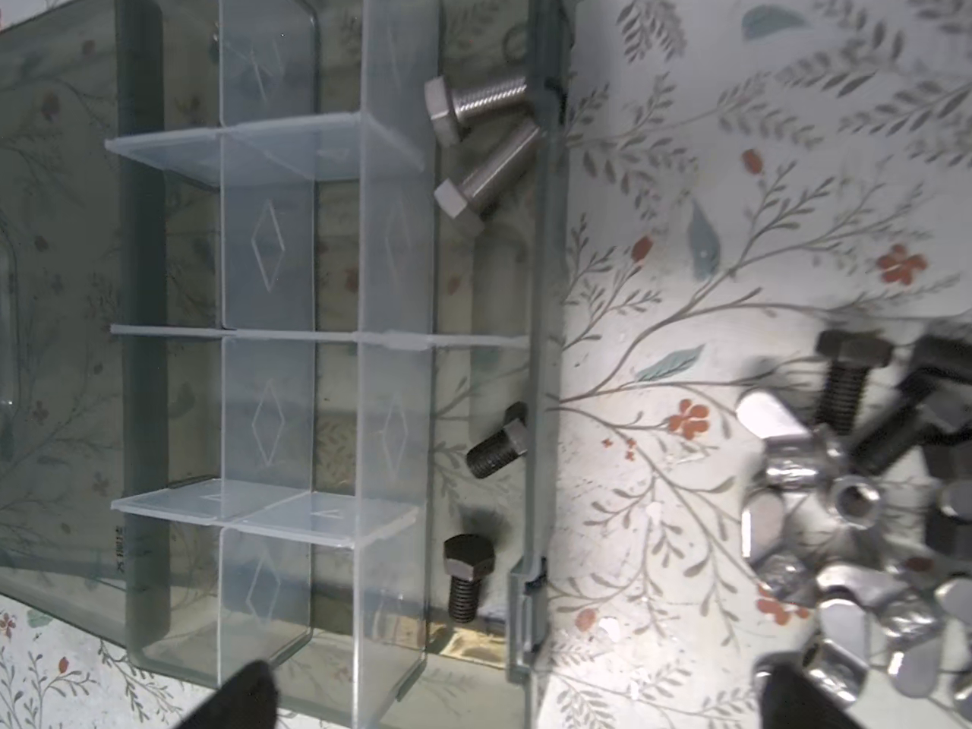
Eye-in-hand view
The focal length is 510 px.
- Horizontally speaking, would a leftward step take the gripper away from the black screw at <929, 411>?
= yes
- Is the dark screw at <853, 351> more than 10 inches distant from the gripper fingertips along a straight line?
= no
